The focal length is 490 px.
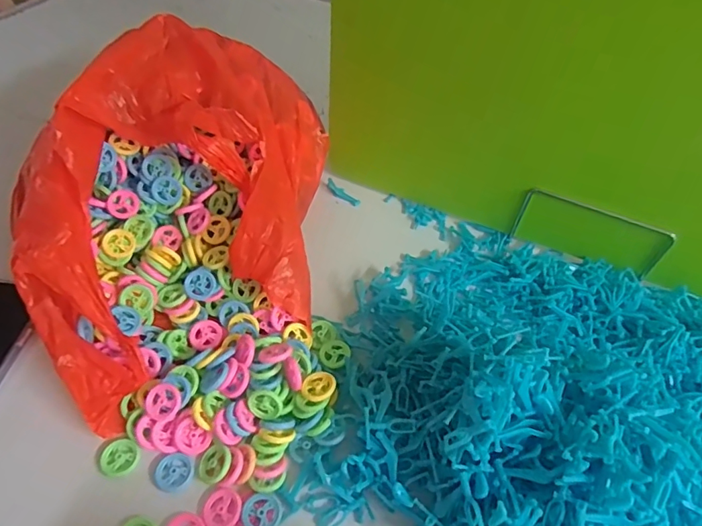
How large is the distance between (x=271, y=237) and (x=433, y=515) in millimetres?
264

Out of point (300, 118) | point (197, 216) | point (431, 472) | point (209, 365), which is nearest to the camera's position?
point (431, 472)

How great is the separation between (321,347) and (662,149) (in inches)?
17.68

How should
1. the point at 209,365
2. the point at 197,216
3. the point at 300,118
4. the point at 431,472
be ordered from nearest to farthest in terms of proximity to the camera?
the point at 431,472 < the point at 209,365 < the point at 197,216 < the point at 300,118

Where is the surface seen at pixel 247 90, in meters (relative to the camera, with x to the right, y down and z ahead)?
(-0.110, -0.184, 0.519)

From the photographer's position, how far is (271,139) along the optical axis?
0.489m

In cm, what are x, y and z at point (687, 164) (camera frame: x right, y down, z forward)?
(37.6, -11.0, 54.4)

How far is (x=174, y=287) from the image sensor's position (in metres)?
0.481

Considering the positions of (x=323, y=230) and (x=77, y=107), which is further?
(x=323, y=230)

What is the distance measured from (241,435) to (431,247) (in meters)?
0.292

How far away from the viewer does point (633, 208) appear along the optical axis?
1.912 ft

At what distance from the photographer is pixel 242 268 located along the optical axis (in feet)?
1.483

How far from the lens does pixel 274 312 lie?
0.457m

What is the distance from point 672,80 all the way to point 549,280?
0.870ft

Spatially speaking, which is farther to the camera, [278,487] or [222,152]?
[222,152]

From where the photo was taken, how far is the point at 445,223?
588 millimetres

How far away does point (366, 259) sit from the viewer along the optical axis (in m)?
0.549

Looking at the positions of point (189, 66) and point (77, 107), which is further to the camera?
point (189, 66)

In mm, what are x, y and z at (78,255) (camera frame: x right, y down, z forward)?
(-220, -6, 393)

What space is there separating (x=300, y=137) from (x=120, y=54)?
19.1 cm

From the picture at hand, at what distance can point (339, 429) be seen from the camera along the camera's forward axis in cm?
40.2

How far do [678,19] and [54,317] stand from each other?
676mm

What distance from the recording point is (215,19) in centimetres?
106.8
